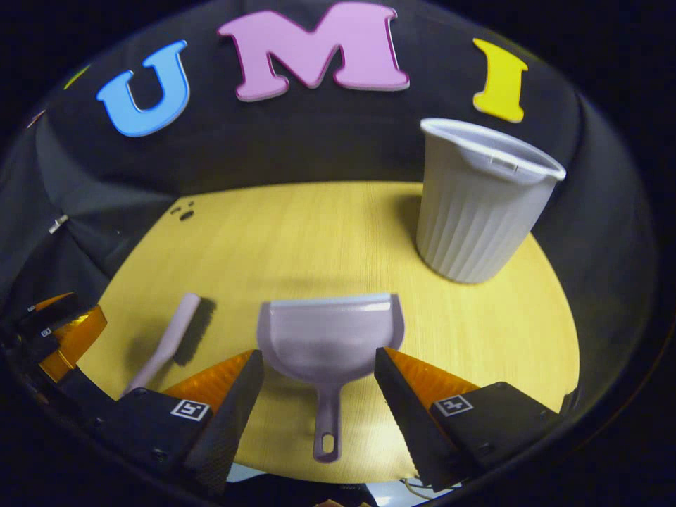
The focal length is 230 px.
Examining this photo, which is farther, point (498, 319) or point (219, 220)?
point (219, 220)

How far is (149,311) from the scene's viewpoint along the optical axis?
0.38 metres

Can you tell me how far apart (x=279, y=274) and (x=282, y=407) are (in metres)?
0.29

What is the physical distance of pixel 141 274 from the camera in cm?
47.1

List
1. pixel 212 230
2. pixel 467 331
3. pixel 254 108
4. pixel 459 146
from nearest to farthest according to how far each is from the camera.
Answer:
pixel 459 146
pixel 467 331
pixel 254 108
pixel 212 230

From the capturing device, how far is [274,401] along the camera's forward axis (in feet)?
0.82

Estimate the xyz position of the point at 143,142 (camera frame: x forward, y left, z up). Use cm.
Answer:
(41.0, 58.3, 40.2)

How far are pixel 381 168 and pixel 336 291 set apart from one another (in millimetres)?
435

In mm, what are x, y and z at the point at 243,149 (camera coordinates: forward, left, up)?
(533, 258, 336)

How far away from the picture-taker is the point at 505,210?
0.22 m

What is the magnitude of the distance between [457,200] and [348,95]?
1.212 feet

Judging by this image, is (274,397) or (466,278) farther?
(466,278)

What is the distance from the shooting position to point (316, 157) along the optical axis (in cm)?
58.1

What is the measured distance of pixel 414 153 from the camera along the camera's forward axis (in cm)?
54.5

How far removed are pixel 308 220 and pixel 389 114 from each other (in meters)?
0.37

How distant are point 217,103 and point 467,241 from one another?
622 millimetres

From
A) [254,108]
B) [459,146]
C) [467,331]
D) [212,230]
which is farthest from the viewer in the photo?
[212,230]

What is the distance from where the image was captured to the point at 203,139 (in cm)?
47.0

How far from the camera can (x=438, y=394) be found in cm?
8.4

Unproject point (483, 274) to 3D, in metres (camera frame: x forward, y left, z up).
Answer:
(0.341, -0.262, -0.041)

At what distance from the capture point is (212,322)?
14.31 inches

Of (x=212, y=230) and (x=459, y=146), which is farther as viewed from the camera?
(x=212, y=230)

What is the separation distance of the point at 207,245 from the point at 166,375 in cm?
38.9
